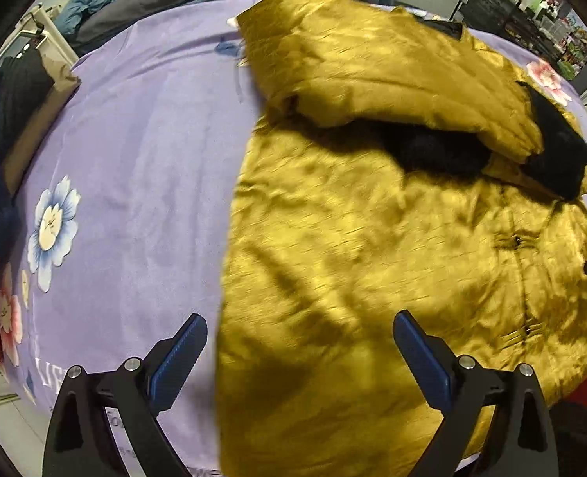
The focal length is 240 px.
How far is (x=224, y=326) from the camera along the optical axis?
0.128m

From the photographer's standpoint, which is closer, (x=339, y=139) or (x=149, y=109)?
(x=339, y=139)

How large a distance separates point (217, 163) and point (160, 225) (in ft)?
0.223

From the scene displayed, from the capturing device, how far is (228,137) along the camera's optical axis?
18.8 centimetres

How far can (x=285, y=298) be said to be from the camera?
13.4 cm

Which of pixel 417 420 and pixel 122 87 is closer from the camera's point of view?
pixel 417 420

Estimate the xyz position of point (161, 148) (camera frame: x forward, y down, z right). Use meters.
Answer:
(0.188, -0.084, -0.122)

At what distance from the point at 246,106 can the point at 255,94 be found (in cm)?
1.8

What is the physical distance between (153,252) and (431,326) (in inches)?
8.46

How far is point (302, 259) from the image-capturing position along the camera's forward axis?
141mm

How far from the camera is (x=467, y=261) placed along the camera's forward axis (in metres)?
0.147

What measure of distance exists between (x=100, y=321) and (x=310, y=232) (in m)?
0.196

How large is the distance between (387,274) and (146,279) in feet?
0.581

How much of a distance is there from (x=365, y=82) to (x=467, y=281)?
160mm

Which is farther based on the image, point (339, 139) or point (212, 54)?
point (212, 54)

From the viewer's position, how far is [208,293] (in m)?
0.159

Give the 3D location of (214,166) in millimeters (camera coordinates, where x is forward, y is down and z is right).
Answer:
(182, -59, -64)

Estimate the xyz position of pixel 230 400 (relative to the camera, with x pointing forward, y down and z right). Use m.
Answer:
(0.119, 0.098, -0.039)

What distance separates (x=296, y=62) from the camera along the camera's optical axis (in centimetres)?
13.8

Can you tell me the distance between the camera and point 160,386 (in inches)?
2.39

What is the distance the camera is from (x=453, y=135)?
148 mm
